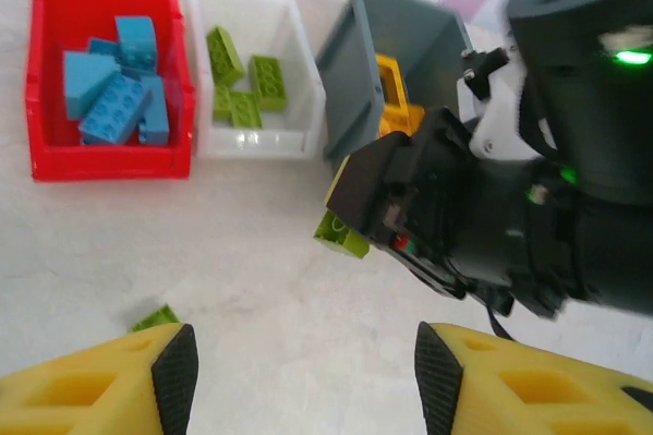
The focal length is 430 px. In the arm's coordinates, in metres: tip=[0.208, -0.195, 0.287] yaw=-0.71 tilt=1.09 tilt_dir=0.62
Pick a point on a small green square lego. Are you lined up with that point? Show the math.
Small green square lego: pixel (245, 107)
Going straight down, the gripper lands at: (149, 429)
Error right in the picture ≈ 0.042 m
Error up in the picture ≈ 0.301 m
Picture right, in the arm's axes = (cos(yaw), sin(yaw)) = (cos(-0.71), sin(-0.71)) = (0.758, -0.652)
Picture up, in the arm's axes = (-sin(yaw), cos(yaw)) = (0.652, 0.758)
Move = error right × picture right + error up × picture up = 0.042 × (0.758, -0.652) + 0.301 × (0.652, 0.758) = (0.228, 0.201) m
Goal = tip + move = (0.208, -0.195) + (0.228, 0.201) = (0.436, 0.006) m
Length of the move = √(0.228² + 0.201²) = 0.304 m
Lined up (within 0.02 m)? 0.304 ≥ 0.02, so no
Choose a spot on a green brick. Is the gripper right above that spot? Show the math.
Green brick: pixel (228, 69)
Going straight down, the gripper lands at: (149, 429)
Error right in the picture ≈ 0.015 m
Error up in the picture ≈ 0.331 m
Picture right, in the arm's axes = (cos(yaw), sin(yaw)) = (cos(-0.71), sin(-0.71)) = (0.758, -0.652)
Picture up, in the arm's axes = (-sin(yaw), cos(yaw)) = (0.652, 0.758)
Move = error right × picture right + error up × picture up = 0.015 × (0.758, -0.652) + 0.331 × (0.652, 0.758) = (0.227, 0.241) m
Goal = tip + move = (0.208, -0.195) + (0.227, 0.241) = (0.435, 0.046) m
Length of the move = √(0.227² + 0.241²) = 0.331 m
Lined up (within 0.02 m)? 0.331 ≥ 0.02, so no
